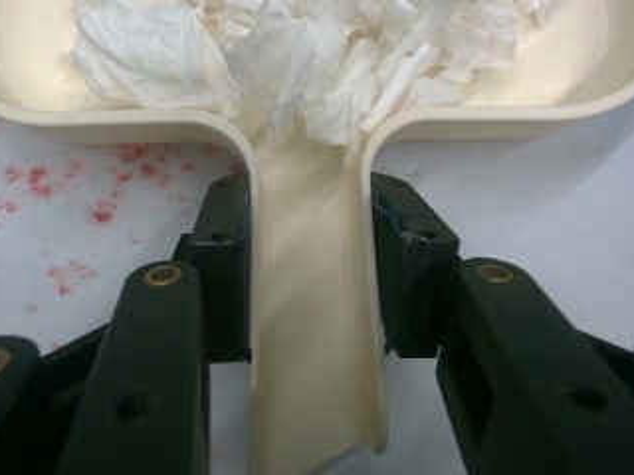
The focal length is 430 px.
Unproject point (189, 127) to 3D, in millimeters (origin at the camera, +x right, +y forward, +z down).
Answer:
(-26, 85, -22)

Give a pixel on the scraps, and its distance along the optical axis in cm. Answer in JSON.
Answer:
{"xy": [280, 60], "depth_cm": 8.9}

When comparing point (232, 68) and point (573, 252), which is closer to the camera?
point (232, 68)

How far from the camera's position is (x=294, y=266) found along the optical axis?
9.4 centimetres

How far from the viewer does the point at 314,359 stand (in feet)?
0.30

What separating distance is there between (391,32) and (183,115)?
1.94 inches

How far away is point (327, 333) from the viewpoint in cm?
9.4

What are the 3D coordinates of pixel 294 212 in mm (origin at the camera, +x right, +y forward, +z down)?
(-5, 96, -6)

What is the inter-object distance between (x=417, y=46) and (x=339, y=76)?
19 millimetres

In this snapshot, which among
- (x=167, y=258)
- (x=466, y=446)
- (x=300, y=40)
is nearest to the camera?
(x=466, y=446)

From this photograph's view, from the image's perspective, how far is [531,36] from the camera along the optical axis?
4.32 inches

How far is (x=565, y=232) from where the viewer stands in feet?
0.38

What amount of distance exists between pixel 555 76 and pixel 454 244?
0.07 m

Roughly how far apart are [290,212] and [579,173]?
79 millimetres

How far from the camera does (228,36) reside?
9.6 centimetres

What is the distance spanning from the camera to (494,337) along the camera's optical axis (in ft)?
0.18

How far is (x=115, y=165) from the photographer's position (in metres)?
0.11

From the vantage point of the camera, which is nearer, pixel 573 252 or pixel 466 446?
pixel 466 446
